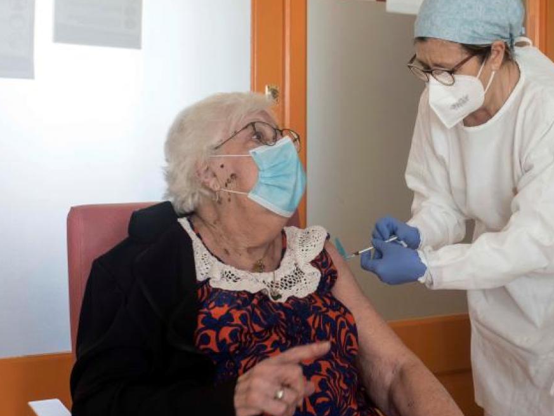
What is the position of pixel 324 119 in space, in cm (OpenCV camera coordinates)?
(14, -26, 258)

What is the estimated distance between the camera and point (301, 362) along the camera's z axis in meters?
1.52

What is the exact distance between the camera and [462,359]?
111 inches

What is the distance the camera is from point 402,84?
2.69m

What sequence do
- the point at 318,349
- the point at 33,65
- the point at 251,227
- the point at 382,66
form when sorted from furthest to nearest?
the point at 382,66
the point at 33,65
the point at 251,227
the point at 318,349

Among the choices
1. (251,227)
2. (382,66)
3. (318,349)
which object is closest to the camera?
(318,349)

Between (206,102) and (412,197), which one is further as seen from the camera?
(412,197)

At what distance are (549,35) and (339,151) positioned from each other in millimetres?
883

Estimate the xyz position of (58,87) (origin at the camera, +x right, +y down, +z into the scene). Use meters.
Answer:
(-0.55, -0.30, 2.23)

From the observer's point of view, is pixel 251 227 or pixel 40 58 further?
pixel 40 58

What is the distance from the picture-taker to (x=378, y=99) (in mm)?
2664

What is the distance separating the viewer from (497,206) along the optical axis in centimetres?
199

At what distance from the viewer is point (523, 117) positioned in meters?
1.86

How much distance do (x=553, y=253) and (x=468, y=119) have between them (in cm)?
37

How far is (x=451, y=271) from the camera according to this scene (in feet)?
5.80

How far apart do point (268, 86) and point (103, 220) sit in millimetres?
867

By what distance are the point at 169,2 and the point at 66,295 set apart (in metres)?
0.81

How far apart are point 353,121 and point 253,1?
47cm

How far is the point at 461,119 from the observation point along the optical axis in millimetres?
1947

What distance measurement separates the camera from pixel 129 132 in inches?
91.2

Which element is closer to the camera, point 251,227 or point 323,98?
point 251,227

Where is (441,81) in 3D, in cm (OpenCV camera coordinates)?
(36, -27, 188)

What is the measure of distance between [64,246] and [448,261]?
39.8 inches
